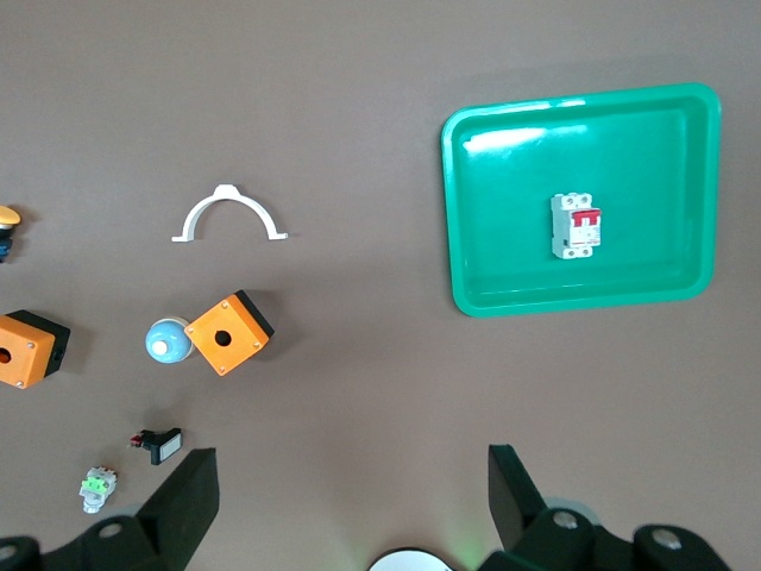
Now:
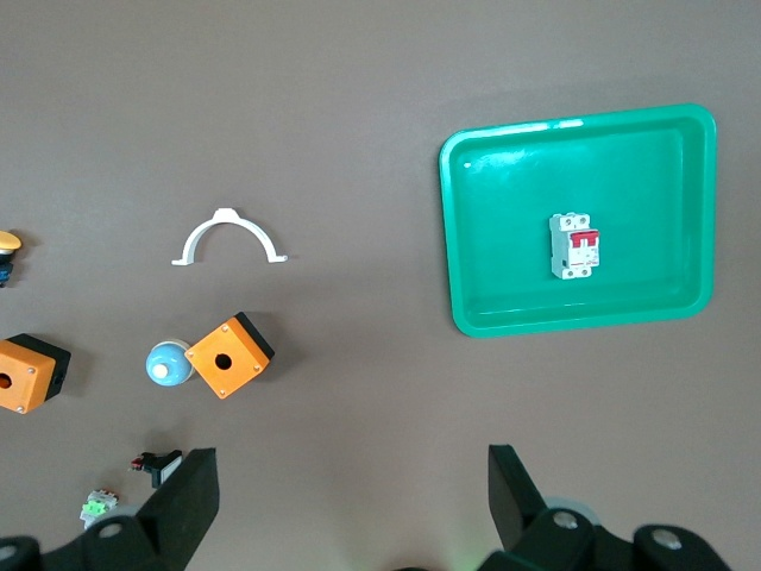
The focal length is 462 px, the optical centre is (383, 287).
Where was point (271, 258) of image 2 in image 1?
[272, 236]
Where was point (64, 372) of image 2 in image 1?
[64, 349]
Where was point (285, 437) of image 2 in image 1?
[284, 415]
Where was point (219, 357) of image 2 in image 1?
[219, 334]
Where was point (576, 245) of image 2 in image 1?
[577, 224]
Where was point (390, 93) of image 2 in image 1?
[393, 70]
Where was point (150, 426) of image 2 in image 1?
[149, 403]
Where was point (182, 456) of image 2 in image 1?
[181, 433]
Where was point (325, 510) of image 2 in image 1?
[323, 489]
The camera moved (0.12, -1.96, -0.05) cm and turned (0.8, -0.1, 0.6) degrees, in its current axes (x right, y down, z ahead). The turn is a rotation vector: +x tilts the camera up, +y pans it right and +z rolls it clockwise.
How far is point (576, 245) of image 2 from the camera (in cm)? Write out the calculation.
Match in image 1: (577, 224)
Lens distortion: small
With the camera's turn undone = (577, 224) rotated by (-0.8, 0.1, -0.6) degrees = (577, 228)
Shift in y = 228 - 245 = -17 px
Pixels from centre = 228 - 287 = -59 px
Depth = (focal length * move down - pixels from centre * move ahead) / shift = (462 * (-1.96) - (-59) * (-0.05)) / (-17) = (-905.52 - 2.95) / (-17) = -908.47 / (-17) = 53.4 cm
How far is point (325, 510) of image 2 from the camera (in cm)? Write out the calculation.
Match in image 1: (323, 489)
Lens distortion: small
With the camera's turn undone = (323, 489) rotated by (-0.8, 0.1, -0.6) degrees = (326, 497)
Shift in y = 497 - 510 = -13 px
Pixels from centre = 497 - 287 = 210 px
Depth = (focal length * move down - pixels from centre * move ahead) / shift = (462 * (-1.96) - 210 * (-0.05)) / (-13) = (-905.52 - (-10.5)) / (-13) = -895.02 / (-13) = 68.8 cm
